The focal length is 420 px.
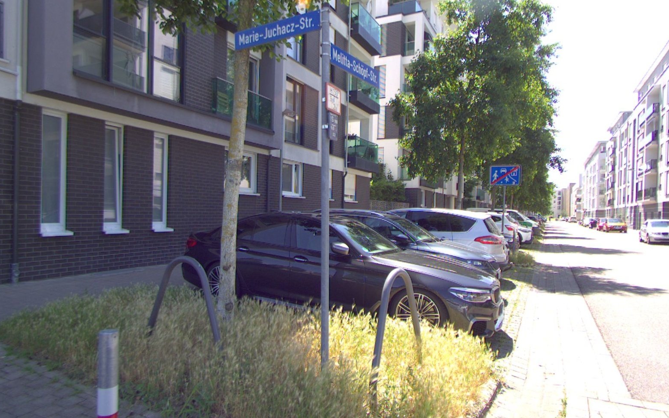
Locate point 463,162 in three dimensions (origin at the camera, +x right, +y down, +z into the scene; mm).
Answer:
(5121, -1758, 17075)

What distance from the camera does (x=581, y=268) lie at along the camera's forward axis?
11835mm

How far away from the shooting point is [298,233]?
297 inches

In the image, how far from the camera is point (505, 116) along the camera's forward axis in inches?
511

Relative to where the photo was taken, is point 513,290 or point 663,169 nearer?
point 513,290

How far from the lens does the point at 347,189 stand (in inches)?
783

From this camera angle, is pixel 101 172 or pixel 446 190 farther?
pixel 446 190

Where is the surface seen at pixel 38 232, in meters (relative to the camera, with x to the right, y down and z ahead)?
(-5.29, 0.40, 7.39)

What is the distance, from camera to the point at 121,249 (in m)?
9.02

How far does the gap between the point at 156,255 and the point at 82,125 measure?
3234mm

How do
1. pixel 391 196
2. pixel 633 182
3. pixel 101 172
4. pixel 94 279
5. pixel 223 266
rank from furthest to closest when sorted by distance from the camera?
pixel 633 182
pixel 391 196
pixel 101 172
pixel 94 279
pixel 223 266

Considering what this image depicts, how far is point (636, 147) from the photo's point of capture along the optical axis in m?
59.5

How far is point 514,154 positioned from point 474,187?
3501cm

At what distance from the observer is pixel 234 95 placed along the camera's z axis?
4222 millimetres

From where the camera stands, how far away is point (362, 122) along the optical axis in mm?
21691

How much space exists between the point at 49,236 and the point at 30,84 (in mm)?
2611

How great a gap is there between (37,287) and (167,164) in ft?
14.2

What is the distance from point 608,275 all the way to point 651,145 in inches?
1882

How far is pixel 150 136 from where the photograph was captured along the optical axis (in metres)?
9.73

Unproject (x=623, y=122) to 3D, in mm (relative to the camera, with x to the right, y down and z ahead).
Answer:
(42064, -12199, 63732)

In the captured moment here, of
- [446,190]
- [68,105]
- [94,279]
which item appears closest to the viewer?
[94,279]

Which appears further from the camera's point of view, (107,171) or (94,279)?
(107,171)

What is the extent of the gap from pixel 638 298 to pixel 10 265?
11051 mm
